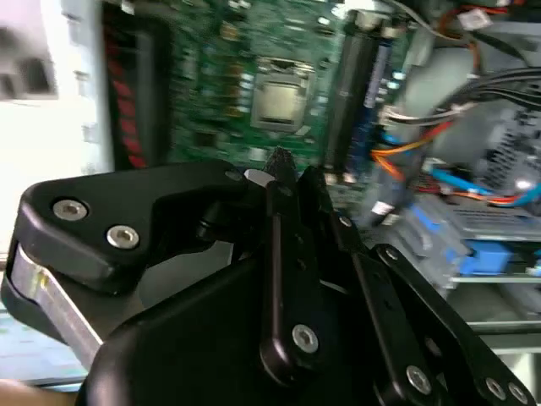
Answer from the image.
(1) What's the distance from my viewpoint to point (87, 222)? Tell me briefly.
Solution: The estimated depth of point (87, 222) from the camera is 72 mm.
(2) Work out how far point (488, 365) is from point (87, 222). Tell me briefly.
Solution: The distance separating point (488, 365) and point (87, 222) is roughly 106 mm.
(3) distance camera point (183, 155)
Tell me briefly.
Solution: Point (183, 155) appears at a camera distance of 334 mm.
